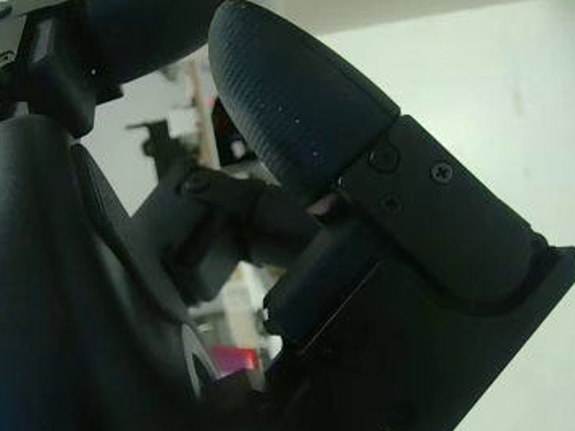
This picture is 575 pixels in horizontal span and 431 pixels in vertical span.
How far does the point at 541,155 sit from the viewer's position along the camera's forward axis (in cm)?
24.3

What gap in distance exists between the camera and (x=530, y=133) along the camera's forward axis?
0.247 m

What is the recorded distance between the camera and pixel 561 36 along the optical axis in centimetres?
22.2

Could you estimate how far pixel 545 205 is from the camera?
246mm

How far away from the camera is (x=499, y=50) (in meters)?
0.255
